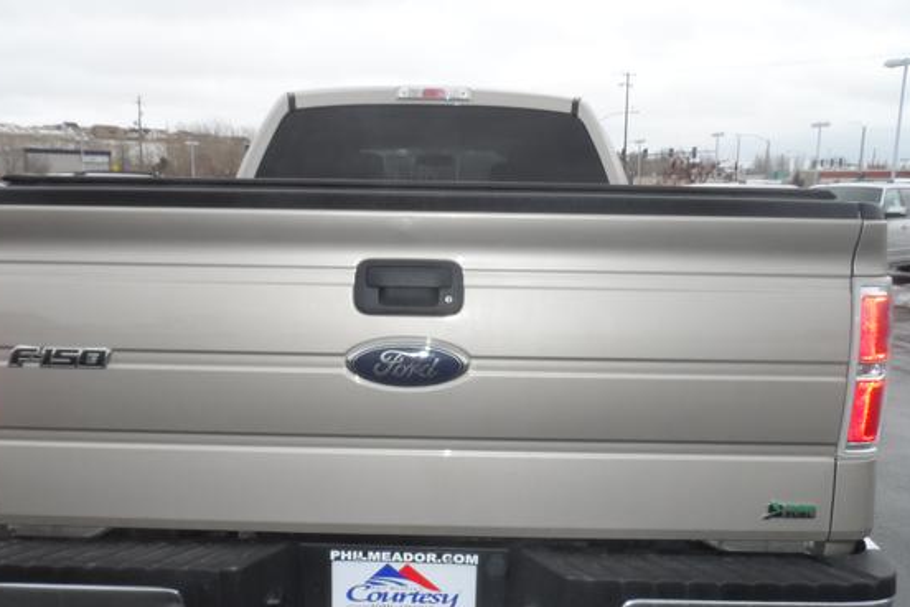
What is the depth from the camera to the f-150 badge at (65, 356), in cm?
148.5
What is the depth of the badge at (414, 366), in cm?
147.5
